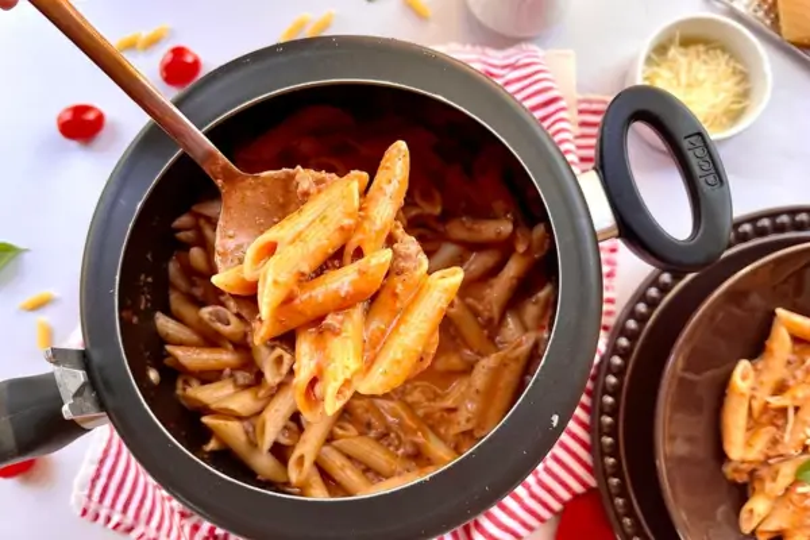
**Question:** Which one is more in the foreground, the pot interior or the small white bowl at pixel (732,45)? Reply in plain English.
**Answer:** The nearer one is the pot interior.

**Question:** What distance separates the pot side handle grip at pixel (691,174) from the camera in millimetres? Reply in plain English.
**Answer:** The camera is 754 mm from the pot side handle grip at pixel (691,174).

**Question:** Which of the surface at (640,146) and the surface at (381,116) is at the front, depth-wise? Reply in plain English.
**Answer:** The surface at (381,116), I think.

**Question:** How far into the scene is the surface at (158,34), counting from the camera in millimetres? Reply in plain English.
**Answer:** That's 905 mm.

**Question:** please estimate depth for the surface at (639,111)
[millimetres] Reply in plain English.
**Answer:** The depth is 752 mm.

**Question:** The pot side handle grip at pixel (691,174) to the pot interior at pixel (247,128), how far in millimetres? Reply in plain English.
**Answer:** approx 217 mm

**Question:** Distance of the small white bowl at pixel (732,45) relative to the surface at (640,146) in millimetres? Reply in plain English.
**Answer:** Estimated: 78 mm.

